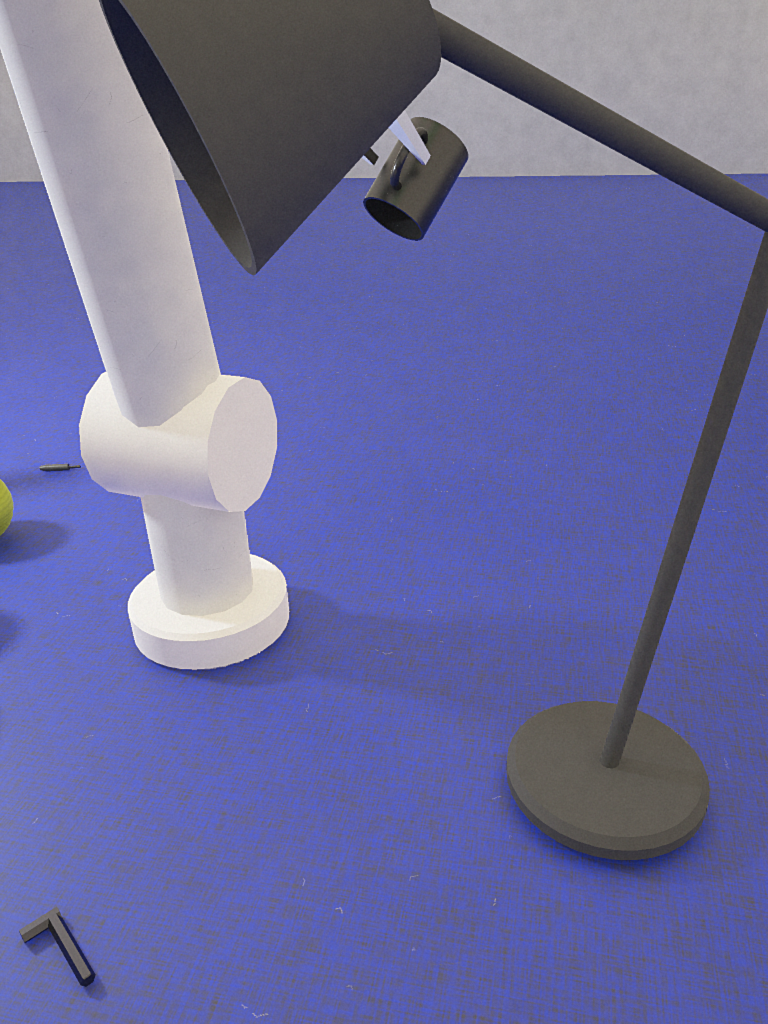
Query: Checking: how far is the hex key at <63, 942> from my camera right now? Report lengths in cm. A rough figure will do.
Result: 42
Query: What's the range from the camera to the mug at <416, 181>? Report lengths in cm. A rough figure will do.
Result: 90
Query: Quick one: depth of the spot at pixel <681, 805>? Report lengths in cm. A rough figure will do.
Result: 48
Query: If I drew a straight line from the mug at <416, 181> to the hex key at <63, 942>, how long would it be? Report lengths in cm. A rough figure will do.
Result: 79
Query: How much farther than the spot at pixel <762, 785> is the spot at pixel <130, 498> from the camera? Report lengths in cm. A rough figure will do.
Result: 38
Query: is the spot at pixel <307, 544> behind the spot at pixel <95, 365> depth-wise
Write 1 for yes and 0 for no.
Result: 0
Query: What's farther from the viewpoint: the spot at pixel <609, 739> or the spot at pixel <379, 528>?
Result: spot at pixel <379, 528>
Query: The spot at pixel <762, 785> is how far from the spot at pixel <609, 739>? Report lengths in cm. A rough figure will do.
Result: 11
